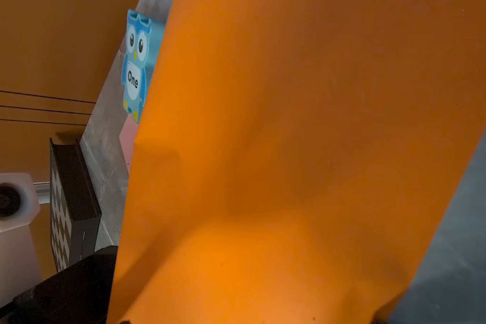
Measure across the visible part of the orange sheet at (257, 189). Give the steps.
Real size ≈ 16.4 cm
Opposite edges: (131, 170), (440, 218)
Size in pixels = √((440 − 131)² + (218 − 170)²) = 313 px
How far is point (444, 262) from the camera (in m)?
0.081
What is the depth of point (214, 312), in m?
0.143
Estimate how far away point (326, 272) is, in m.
0.107
